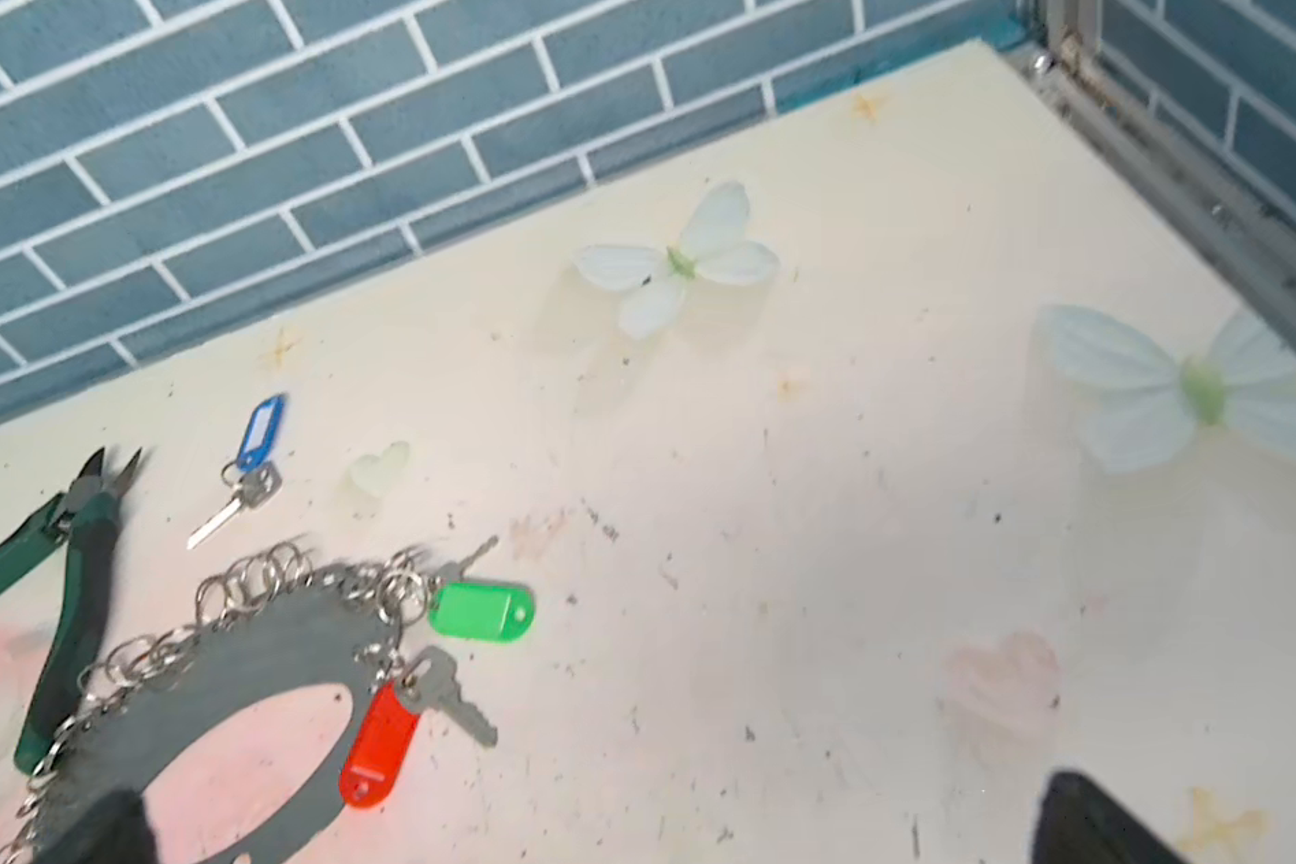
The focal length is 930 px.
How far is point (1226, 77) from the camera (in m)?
0.454
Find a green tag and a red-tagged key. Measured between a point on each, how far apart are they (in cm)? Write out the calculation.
Green tag: pixel (481, 611), depth ≈ 39.9 cm
Red-tagged key: pixel (389, 725), depth ≈ 37.6 cm
Offset across the image ≈ 5.0 cm
Depth offset = 39.9 - 37.6 = 2.3 cm
Straight-line distance = √(offset across the image² + depth offset²) = √(5.0² + 2.3²) = 5.5 cm
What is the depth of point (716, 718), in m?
0.339
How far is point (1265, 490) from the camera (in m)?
0.328
